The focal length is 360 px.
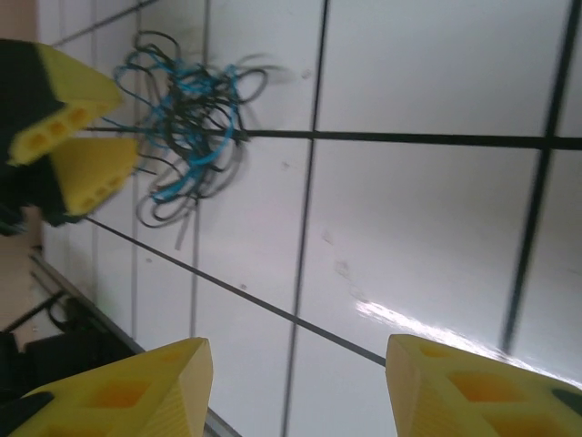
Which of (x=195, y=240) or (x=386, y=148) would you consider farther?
(x=195, y=240)

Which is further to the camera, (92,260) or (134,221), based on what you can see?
(92,260)

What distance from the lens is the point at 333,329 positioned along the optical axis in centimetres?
18.2

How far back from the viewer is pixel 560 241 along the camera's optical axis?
4.58 inches

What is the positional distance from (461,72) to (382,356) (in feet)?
0.404

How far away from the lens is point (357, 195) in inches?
6.58

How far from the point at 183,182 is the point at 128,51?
6.65 inches

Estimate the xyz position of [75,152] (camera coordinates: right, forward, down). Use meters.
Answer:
(-0.146, 0.243, -0.048)

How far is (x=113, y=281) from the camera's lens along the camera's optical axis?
372mm

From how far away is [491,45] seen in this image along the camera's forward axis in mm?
126

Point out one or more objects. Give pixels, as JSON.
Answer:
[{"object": "cables", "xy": [185, 127]}]

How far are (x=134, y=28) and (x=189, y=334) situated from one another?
0.259m

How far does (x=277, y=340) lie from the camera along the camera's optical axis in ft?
0.689

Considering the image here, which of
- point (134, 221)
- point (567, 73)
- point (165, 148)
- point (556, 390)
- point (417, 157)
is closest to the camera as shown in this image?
point (556, 390)

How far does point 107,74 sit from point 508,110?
1.155ft

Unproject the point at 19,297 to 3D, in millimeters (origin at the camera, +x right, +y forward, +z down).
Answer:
(-463, 606, 128)

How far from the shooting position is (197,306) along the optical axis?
265mm

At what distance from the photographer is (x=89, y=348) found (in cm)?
37.4
